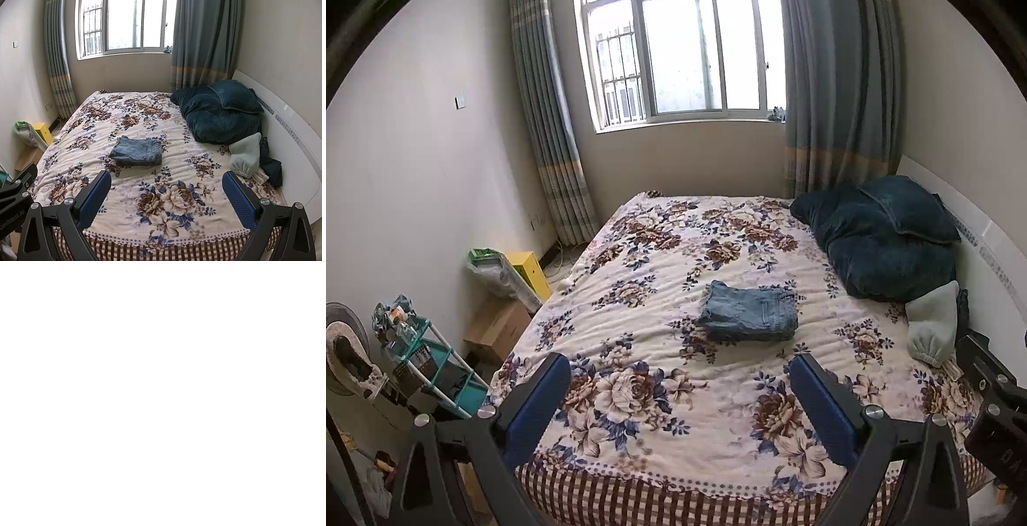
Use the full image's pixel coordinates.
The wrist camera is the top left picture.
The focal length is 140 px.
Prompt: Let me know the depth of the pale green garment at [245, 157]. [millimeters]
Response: 868 mm

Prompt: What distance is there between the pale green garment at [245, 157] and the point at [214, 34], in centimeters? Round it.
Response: 158 cm

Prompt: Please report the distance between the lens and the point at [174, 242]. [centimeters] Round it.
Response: 53 cm

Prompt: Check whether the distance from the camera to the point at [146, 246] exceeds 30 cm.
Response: yes

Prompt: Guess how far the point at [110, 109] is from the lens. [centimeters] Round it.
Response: 148 cm

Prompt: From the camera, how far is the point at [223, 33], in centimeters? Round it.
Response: 138 cm

